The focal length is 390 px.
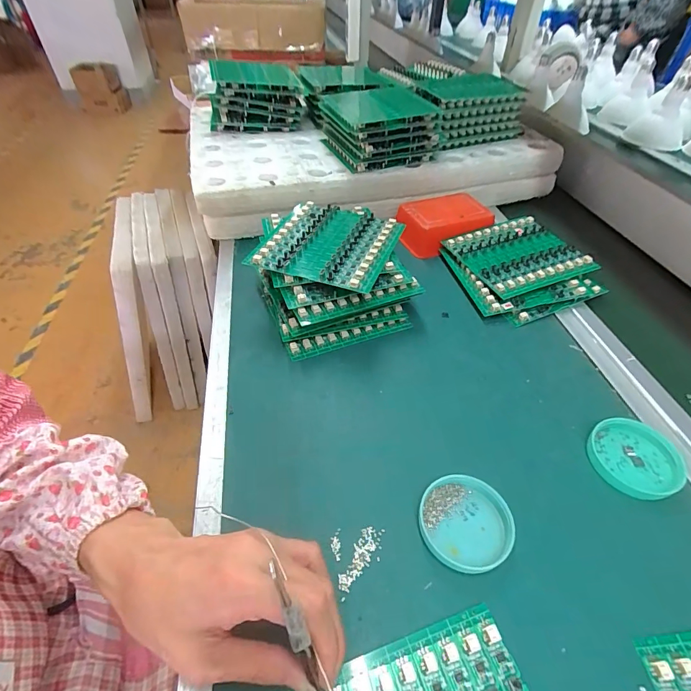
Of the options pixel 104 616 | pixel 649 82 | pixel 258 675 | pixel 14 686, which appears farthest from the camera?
pixel 649 82

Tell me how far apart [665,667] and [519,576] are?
8.4cm

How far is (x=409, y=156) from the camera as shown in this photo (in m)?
0.567

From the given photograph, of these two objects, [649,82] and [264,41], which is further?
[264,41]

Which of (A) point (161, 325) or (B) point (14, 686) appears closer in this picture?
(B) point (14, 686)

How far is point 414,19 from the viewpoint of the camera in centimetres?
213.1

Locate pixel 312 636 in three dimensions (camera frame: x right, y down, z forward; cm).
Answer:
(-1.6, 13.9, 18.6)

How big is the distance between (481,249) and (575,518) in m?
0.332

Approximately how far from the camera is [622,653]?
0.236 meters

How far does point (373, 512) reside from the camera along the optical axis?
29.1 centimetres

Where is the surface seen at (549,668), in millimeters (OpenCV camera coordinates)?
(120, 191, 230)

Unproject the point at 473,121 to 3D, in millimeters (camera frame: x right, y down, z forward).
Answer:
(199, -348, 604)

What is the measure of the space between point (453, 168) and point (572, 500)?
47.7 cm

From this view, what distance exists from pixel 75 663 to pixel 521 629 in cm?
31.8

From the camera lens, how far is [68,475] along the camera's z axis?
258 mm

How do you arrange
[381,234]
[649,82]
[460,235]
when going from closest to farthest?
[381,234]
[460,235]
[649,82]

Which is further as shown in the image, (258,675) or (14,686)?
(14,686)

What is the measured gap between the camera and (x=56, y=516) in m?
0.250

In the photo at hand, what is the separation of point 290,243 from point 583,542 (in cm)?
36.9

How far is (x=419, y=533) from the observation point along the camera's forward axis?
11.03 inches

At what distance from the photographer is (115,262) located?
2.925 feet

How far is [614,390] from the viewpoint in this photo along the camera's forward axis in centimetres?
37.8

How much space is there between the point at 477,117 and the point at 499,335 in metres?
0.387
